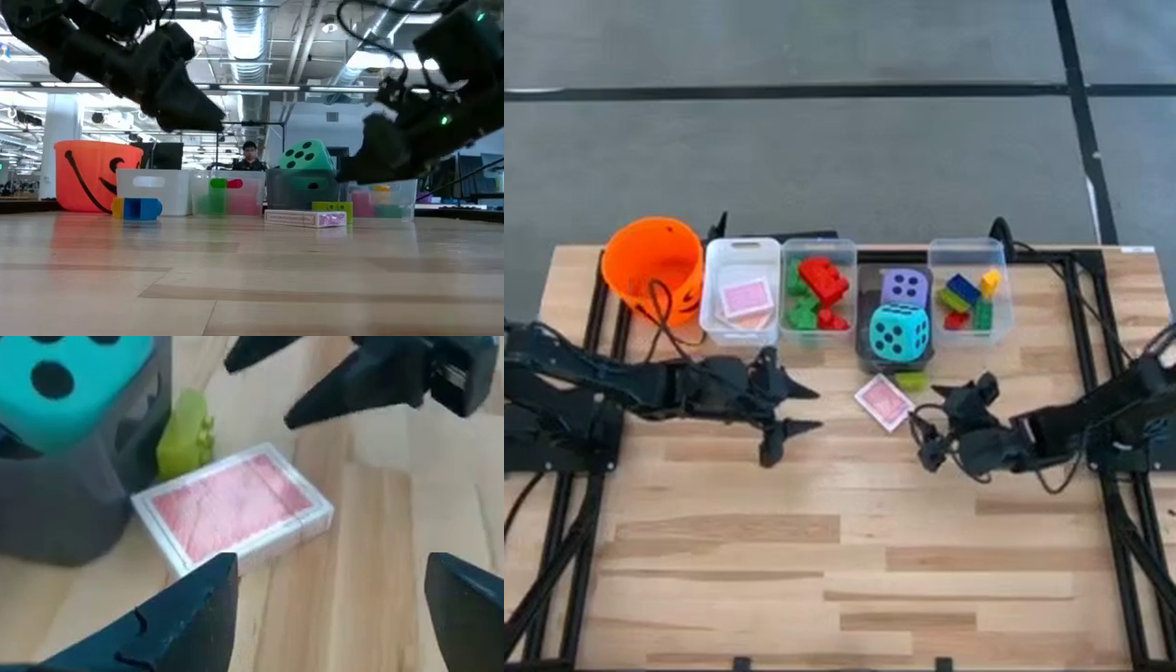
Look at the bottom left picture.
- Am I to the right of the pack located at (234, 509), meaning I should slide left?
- Yes.
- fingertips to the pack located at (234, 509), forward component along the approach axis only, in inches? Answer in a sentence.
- The along-axis distance from the fingertips to the pack located at (234, 509) works out to 5.4 in.
